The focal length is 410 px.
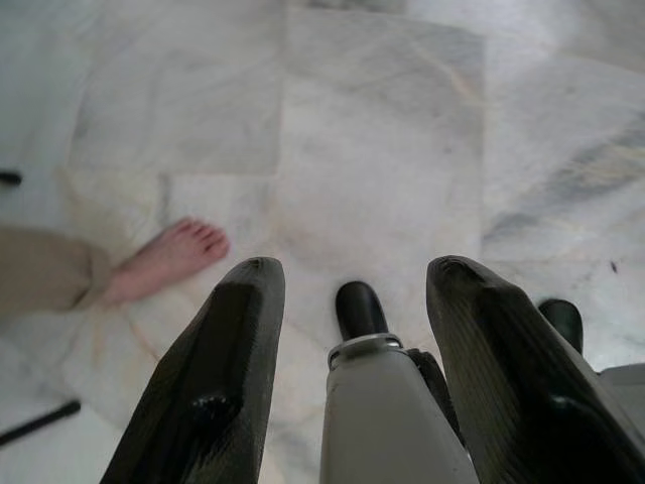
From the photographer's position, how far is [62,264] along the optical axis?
1.737 feet

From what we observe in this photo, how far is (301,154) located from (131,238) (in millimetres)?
327

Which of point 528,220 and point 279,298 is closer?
point 279,298

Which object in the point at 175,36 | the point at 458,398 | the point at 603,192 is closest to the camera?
the point at 458,398

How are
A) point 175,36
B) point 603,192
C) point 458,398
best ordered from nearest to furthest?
point 458,398, point 603,192, point 175,36

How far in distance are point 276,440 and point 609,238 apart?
0.604m

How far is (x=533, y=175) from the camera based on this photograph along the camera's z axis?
0.640 metres

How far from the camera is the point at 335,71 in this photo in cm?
67.6

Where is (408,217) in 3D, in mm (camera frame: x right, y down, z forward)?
(131, -40, 650)

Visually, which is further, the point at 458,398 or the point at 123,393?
the point at 123,393

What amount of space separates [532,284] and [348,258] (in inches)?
11.31

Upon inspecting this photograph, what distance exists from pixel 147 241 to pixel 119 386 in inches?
9.82

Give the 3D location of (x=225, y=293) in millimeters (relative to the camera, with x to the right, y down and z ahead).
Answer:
(-18, 9, 74)

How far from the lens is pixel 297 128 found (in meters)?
0.675

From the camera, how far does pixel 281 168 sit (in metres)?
0.674

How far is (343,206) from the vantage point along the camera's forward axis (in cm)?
66.0

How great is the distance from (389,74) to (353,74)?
0.195 feet

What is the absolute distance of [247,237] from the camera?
67.0 cm

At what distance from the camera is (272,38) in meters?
0.695

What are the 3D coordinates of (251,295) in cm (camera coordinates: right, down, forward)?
(-1.3, 1.0, 7.3)

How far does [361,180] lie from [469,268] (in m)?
0.582

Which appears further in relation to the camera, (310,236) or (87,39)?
(87,39)

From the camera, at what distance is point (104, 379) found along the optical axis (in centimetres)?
69.2
